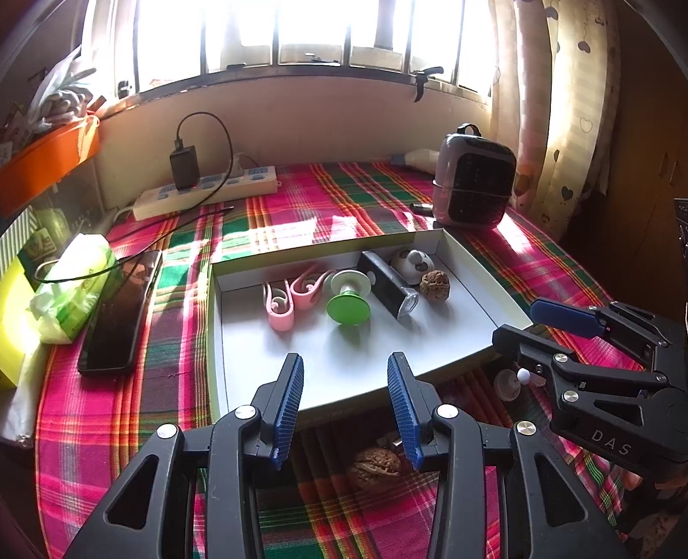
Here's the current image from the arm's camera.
Operator: What's the distance to the point at (x=368, y=268) from the camera position (inches)?
Robot: About 9.5 inches.
Operator: Is the point at (x=336, y=441) nearer to the point the photo was taken from than the point at (x=200, y=108)?
Robot: Yes.
Operator: How far is it from the point at (x=372, y=469) over to the point at (x=200, y=108) (inches)?
Robot: About 22.4 inches.
Operator: Which has the lower depth value, the point at (x=117, y=229) or the point at (x=372, y=469)?
Robot: The point at (x=372, y=469).
